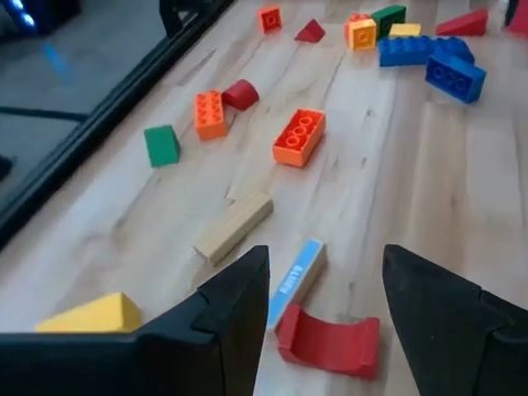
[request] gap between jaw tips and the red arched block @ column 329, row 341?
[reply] 143 mm.
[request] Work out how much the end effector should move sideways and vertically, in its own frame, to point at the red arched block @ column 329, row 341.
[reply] 14 mm right, 110 mm down.
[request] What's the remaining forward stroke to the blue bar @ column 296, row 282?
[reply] 118 mm.
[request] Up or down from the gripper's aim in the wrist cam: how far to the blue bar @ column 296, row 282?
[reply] 82 mm down.
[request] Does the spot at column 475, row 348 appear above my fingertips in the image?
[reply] No.
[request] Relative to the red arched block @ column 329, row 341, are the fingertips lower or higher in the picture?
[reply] Higher.
